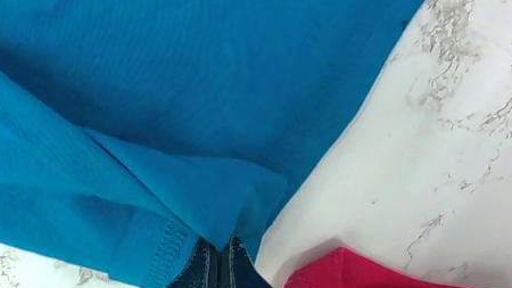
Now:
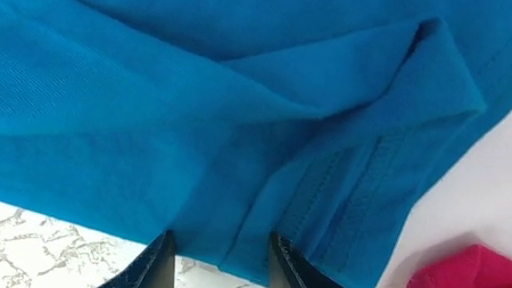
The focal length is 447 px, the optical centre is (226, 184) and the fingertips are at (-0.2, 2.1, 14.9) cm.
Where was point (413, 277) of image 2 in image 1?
[290, 277]
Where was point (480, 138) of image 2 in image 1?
[321, 158]
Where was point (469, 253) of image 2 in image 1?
[334, 255]
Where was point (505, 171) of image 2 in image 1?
[355, 182]
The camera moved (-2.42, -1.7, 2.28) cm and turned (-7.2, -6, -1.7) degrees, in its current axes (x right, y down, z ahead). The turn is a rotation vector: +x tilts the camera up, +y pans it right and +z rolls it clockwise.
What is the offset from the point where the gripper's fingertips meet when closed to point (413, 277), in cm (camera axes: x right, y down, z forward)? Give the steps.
Match in image 1: (290, 277)
Lens distortion: small
Corrected for the turn = (290, 277) rotated by (7.2, 6, 1.7) degrees = (335, 223)
Shift in x = 335 - 413 = -78 px
Pixels from centre = 335 - 226 = 109 px
Depth = (focal length * move right - pixels from centre * move ahead) / shift = (447 * (-2.42) - 109 * 2.28) / (-78) = (-1081.74 - 248.52) / (-78) = -1330.26 / (-78) = 17.1 cm
Right of the camera = (x - centre x) * depth / focal length = (413 - 226) * 17.1 / 447 = 7.2 cm
Down from the camera = (y - centre y) * depth / focal length = (277 - 184) * 17.1 / 447 = 3.6 cm
From the fingertips = (right, down, depth) - fingertips = (7.2, 3.6, 17.1) - (-0.2, 2.1, 14.9) = (7.4, 1.5, 2.2) cm
Would closing now pinch that exact spot? no
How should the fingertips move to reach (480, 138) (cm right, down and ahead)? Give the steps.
Match in image 1: (321, 158)
Lens distortion: small
Corrected for the turn = (321, 158) rotated by (7.2, 6, 1.7) degrees = (375, 103)
Shift in x = 375 - 480 = -105 px
Pixels from centre = 375 - 226 = 149 px
Depth = (focal length * move right - pixels from centre * move ahead) / shift = (447 * (-2.42) - 149 * 2.28) / (-105) = (-1081.74 - 339.72) / (-105) = -1421.46 / (-105) = 13.5 cm
Right of the camera = (x - centre x) * depth / focal length = (480 - 226) * 13.5 / 447 = 7.7 cm
Down from the camera = (y - centre y) * depth / focal length = (138 - 184) * 13.5 / 447 = -1.4 cm
From the fingertips = (right, down, depth) - fingertips = (7.7, -1.4, 13.5) - (-0.2, 2.1, 14.9) = (7.9, -3.5, -1.4) cm
Would closing now pinch that exact spot? no
